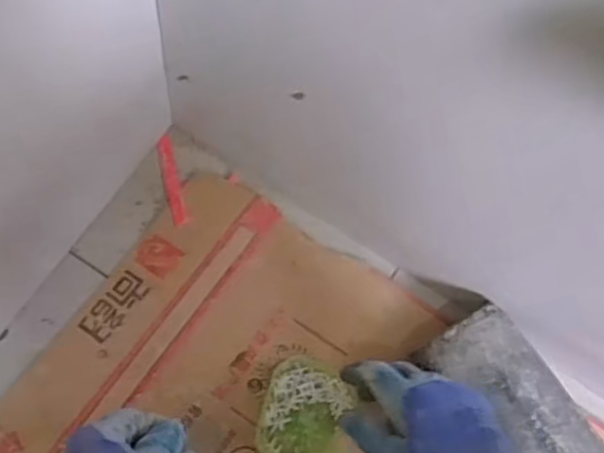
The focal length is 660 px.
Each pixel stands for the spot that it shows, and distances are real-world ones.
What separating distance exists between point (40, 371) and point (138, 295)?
0.104 meters

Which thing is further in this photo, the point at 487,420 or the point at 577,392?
the point at 577,392

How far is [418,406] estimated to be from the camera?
0.449 meters

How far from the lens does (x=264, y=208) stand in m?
0.618

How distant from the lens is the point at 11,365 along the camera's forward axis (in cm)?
54.2

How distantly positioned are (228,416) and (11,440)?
177 mm

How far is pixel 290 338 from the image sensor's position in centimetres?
57.7

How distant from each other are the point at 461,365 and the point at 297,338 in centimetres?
14.0

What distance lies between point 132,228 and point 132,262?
3.4 cm

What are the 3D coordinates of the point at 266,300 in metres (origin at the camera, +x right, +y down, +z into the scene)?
(-0.031, 0.067, 0.587)

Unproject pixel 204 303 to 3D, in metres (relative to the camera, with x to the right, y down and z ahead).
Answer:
(-0.086, 0.068, 0.578)

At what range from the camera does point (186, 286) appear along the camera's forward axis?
57.8cm

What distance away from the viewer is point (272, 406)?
1.779ft

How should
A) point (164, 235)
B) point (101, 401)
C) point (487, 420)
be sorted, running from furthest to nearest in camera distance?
point (164, 235) → point (101, 401) → point (487, 420)

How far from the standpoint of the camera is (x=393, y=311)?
590mm

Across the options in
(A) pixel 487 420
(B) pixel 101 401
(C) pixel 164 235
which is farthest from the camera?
(C) pixel 164 235

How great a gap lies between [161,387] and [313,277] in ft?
0.542

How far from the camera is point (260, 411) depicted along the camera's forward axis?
21.12 inches

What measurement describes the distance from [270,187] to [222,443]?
9.28 inches

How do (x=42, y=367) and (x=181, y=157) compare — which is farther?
(x=181, y=157)

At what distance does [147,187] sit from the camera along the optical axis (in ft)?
2.053

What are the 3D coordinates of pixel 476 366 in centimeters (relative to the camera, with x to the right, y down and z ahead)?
(14.0, 11.3, 53.6)
